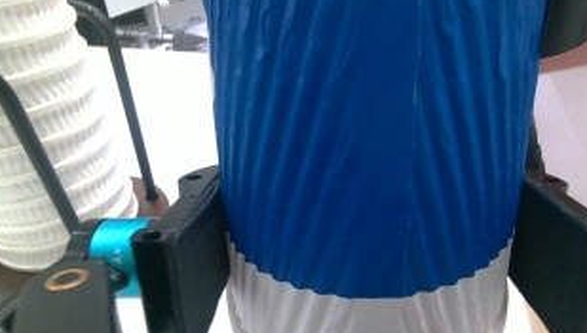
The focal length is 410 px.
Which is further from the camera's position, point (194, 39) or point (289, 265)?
point (194, 39)

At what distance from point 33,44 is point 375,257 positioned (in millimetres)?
177

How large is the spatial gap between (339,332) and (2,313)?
5.7 cm

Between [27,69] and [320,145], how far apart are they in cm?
16.7

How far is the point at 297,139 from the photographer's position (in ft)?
0.214

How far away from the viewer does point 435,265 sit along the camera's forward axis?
6.9cm

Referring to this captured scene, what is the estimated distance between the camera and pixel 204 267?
0.265ft

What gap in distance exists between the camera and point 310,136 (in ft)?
0.210

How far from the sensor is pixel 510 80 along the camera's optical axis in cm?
6.4

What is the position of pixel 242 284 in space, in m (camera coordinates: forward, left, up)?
(0.086, 0.011, -0.025)

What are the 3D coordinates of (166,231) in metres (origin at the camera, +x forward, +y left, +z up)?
(0.074, 0.022, -0.011)

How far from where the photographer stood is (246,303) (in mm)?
85

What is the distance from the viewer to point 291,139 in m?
0.066

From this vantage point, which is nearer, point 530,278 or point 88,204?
point 530,278

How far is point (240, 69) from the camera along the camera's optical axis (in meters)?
0.068

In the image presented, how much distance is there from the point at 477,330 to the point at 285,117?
5.6 cm

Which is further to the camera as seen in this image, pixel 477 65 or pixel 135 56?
pixel 135 56

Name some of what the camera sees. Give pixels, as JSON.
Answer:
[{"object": "black wire holder", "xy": [16, 120]}]
